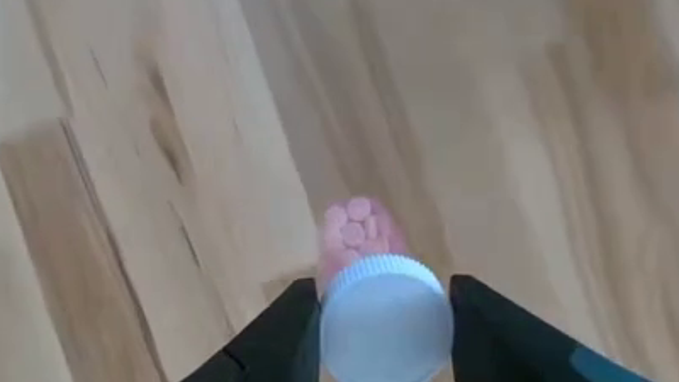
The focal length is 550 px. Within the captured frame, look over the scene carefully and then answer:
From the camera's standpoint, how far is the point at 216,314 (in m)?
0.246

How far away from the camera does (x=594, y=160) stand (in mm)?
232

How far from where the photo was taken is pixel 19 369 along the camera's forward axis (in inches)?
9.99

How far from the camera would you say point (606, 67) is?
232 millimetres

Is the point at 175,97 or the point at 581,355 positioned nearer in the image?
the point at 581,355

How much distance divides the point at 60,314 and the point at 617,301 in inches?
9.79

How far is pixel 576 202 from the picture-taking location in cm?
23.3

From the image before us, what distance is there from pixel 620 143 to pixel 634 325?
0.253 feet

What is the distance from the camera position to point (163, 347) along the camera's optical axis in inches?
9.77

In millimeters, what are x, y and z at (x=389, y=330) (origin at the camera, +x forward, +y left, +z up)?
(99, -9, -25)

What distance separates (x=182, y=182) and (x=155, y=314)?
6.2 centimetres

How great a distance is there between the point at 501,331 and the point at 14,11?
0.267m

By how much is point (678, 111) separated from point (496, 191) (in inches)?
3.20

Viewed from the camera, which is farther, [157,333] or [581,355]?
[157,333]

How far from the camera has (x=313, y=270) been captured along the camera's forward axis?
9.53 inches

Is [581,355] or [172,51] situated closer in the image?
[581,355]

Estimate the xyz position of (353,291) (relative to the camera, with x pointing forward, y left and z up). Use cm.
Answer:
(9.8, -0.3, -1.8)

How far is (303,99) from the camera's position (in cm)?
24.3

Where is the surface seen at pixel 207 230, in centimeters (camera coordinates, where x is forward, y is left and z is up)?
(24.6, 5.9, -1.8)

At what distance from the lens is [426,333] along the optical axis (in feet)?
0.326

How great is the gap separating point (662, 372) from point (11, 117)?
1.020 feet
